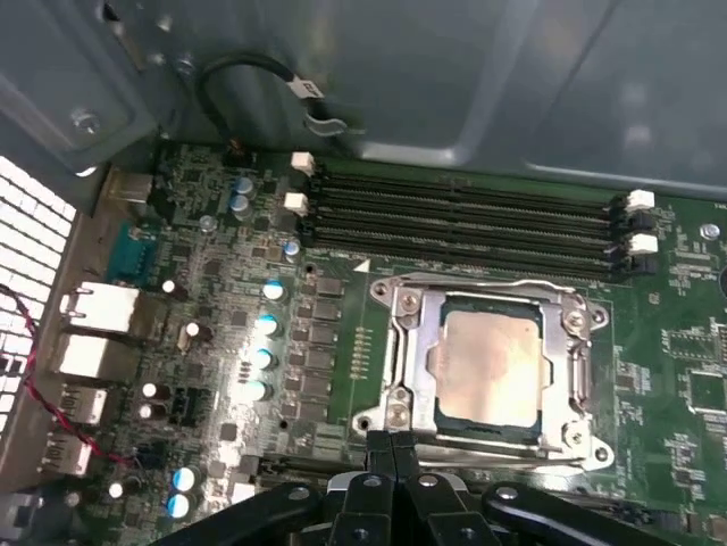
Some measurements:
The depth at the cpu located at 489,364 is 17.9 centimetres.
Measured from the camera, the cover located at 415,377 is 18.0 centimetres away.
When the point at 108,97 and the point at 267,124 are compared by camera distance, the farther is the point at 267,124.
The point at 516,89 appears at a camera distance of 16.2 centimetres.
The camera is separated from the point at 528,317 by 18.8 centimetres.
The depth of the point at 515,142 is 19.1 centimetres.
